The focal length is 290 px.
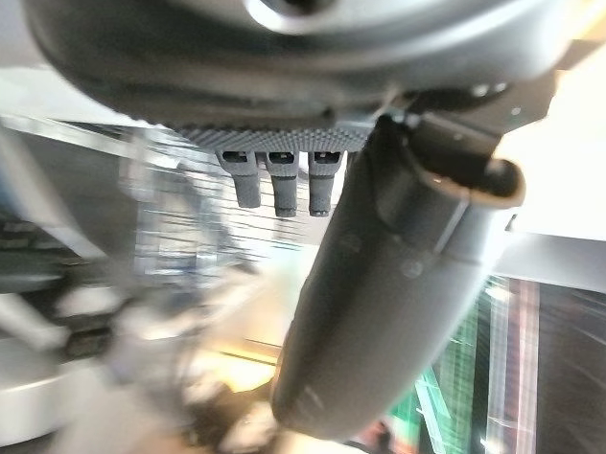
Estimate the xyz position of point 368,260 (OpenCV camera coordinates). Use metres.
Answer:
(0.014, 0.007, 0.063)

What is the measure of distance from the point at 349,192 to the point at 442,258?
0.025 metres

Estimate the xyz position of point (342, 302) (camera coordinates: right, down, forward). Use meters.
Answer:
(0.010, 0.018, 0.069)

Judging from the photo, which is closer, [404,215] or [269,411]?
[404,215]

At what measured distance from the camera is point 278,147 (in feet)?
0.281

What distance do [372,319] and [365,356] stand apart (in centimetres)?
1.3

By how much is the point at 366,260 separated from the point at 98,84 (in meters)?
0.057

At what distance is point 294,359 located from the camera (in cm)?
8.7

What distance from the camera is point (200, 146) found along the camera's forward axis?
0.082 metres

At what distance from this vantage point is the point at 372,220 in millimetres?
61

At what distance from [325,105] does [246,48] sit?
15 millimetres

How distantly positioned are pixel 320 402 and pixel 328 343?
0.96 inches

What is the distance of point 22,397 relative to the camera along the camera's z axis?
24.9cm

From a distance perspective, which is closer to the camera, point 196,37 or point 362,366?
point 196,37

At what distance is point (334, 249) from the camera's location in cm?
7.1

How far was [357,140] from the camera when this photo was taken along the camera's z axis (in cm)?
7.1

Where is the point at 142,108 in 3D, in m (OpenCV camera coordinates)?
(-0.028, -0.020, 0.054)

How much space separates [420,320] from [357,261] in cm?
2.1

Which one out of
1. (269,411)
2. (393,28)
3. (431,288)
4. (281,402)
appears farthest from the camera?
(269,411)

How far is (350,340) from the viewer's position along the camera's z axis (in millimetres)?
72

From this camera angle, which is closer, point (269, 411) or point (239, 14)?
point (239, 14)

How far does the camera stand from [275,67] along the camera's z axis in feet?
0.148

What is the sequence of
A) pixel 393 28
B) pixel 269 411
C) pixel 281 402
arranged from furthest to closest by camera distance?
pixel 269 411
pixel 281 402
pixel 393 28
